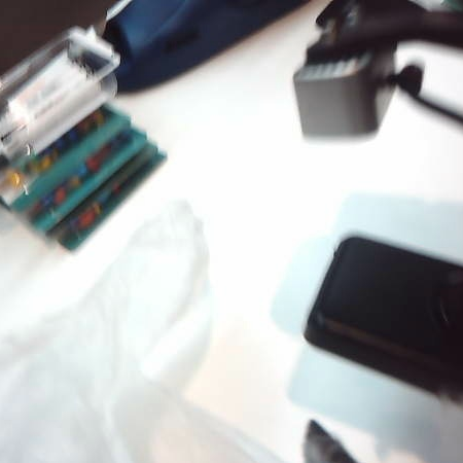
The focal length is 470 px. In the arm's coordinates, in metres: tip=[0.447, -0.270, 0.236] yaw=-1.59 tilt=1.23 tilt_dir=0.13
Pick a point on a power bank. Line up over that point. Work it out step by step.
Power bank: pixel (392, 309)
Where the gripper would land: below the picture
Error right in the picture: about 0.066 m
Error up in the picture: about 0.066 m
Picture right, in the arm's axes = (cos(yaw), sin(yaw)) = (cos(-1.59), sin(-1.59)) = (-0.019, -1.000)
Picture up, in the arm's axes = (-sin(yaw), cos(yaw)) = (1.000, -0.019)
Move = error right * picture right + error up * picture up = 0.066 * (-0.019, -1.000) + 0.066 * (1.000, -0.019) = (0.065, -0.067) m
Target = tip + move = (0.447, -0.270) + (0.065, -0.067) = (0.512, -0.337) m
Length of the move = sqrt(0.065^2 + (-0.067)^2) = 0.093 m
Lined up to begin with (within 0.02 m)? 0.093 >= 0.02, so no
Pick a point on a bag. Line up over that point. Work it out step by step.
Bag: pixel (130, 412)
Where the gripper would land: below the picture
Error right in the picture: about -0.090 m
Error up in the picture: about 0.076 m
Picture right, in the arm's axes = (cos(yaw), sin(yaw)) = (cos(-1.59), sin(-1.59)) = (-0.019, -1.000)
Picture up, in the arm's axes = (-sin(yaw), cos(yaw)) = (1.000, -0.019)
Move = error right * picture right + error up * picture up = -0.090 * (-0.019, -1.000) + 0.076 * (1.000, -0.019) = (0.078, 0.089) m
Target = tip + move = (0.447, -0.270) + (0.078, 0.089) = (0.525, -0.181) m
Length of the move = sqrt(0.078^2 + 0.089^2) = 0.118 m
Lined up to begin with (within 0.02 m)? 0.118 >= 0.02, so no
